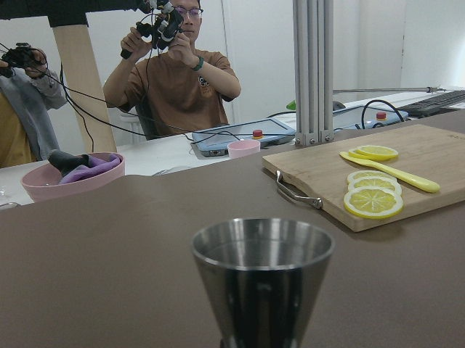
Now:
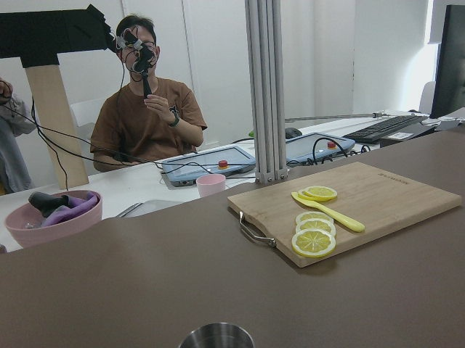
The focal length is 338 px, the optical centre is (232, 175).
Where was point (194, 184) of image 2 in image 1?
[226, 154]
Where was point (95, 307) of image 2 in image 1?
[99, 266]
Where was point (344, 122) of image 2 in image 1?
[393, 97]
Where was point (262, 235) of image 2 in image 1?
[304, 195]
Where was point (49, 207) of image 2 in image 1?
[69, 167]
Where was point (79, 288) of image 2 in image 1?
[84, 244]
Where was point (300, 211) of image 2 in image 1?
[352, 170]
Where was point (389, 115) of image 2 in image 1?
[446, 90]
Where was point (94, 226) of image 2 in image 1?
[110, 183]
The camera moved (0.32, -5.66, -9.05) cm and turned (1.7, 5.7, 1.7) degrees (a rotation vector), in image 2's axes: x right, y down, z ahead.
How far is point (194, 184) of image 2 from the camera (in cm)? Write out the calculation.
In image 1: (226, 154)
Lens distortion: small
With the camera's turn undone = (226, 154) rotated by (-1.7, -5.7, -1.7) degrees = (192, 165)
Shift in y = 165 − 184 = -19 px
Pixels from centre = 165 − 175 = -10 px
Depth = (focal length × move down − pixels from centre × move ahead) ÷ shift = (338 × (-5.66) − (-10) × (-9.05)) ÷ (-19) = (-1913.08 − 90.5) ÷ (-19) = -2003.58 ÷ (-19) = 105.5 cm
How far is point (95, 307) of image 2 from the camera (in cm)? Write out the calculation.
In image 1: (99, 266)
Lens distortion: small
With the camera's turn undone = (99, 266) rotated by (-1.7, -5.7, -1.7) degrees = (60, 286)
Shift in x = 60 − 95 = -35 px
Pixels from centre = 60 − 232 = -172 px
Depth = (focal length × move right − pixels from centre × move ahead) ÷ shift = (338 × 0.32 − (-172) × (-9.05)) ÷ (-35) = (108.16 − 1556.6) ÷ (-35) = -1448.44 ÷ (-35) = 41.4 cm
